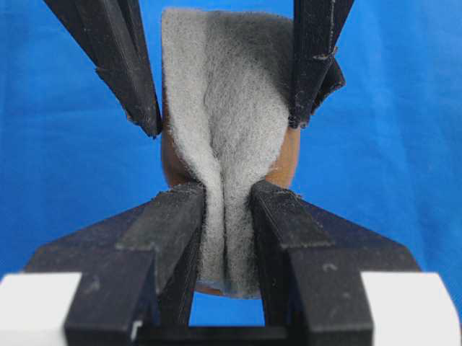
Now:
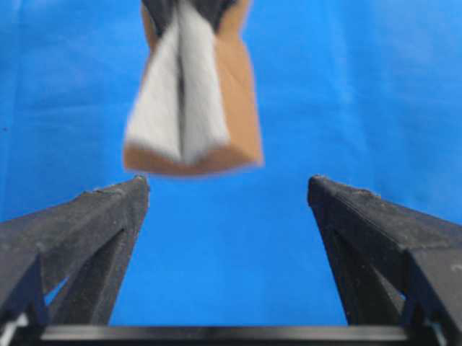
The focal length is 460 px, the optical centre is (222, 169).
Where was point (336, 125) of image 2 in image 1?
[373, 136]
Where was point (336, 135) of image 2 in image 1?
[373, 148]
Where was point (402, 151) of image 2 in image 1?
[448, 168]
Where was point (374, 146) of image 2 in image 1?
[416, 161]
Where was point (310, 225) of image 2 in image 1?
hidden
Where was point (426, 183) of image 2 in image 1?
out of view
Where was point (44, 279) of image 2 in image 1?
on the gripper
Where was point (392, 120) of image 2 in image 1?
[437, 130]
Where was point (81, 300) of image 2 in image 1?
on the gripper
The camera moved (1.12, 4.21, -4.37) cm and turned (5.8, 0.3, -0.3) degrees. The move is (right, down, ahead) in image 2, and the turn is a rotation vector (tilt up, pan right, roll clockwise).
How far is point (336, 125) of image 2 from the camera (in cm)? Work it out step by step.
In image 1: (373, 136)
Lens distortion: small
With the camera's turn undone = (373, 136) rotated by (-5.8, -0.3, 0.3) degrees = (370, 183)
Shift in y = 183 - 125 = 58 px
Pixels from centre = 183 - 169 = 14 px
Depth = (focal length * move down - pixels from centre * move ahead) / shift = (460 * 4.21 - 14 * (-4.37)) / 58 = (1936.6 - (-61.18)) / 58 = 1997.78 / 58 = 34.4 cm
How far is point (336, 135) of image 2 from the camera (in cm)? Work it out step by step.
In image 1: (373, 148)
Lens distortion: small
With the camera's turn undone = (373, 148) rotated by (-5.8, -0.3, 0.3) degrees = (370, 195)
Shift in y = 195 - 135 = 60 px
Pixels from centre = 195 - 169 = 26 px
Depth = (focal length * move down - pixels from centre * move ahead) / shift = (460 * 4.21 - 26 * (-4.37)) / 60 = (1936.6 - (-113.62)) / 60 = 2050.22 / 60 = 34.2 cm
